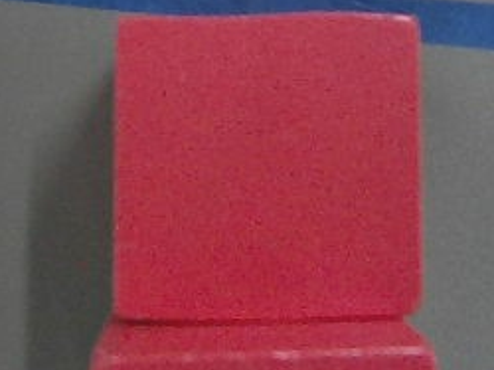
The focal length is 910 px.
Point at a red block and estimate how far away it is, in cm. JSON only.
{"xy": [267, 129], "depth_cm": 14.8}
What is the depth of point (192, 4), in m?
0.20
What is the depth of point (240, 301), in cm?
14.7
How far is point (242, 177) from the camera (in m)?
0.15
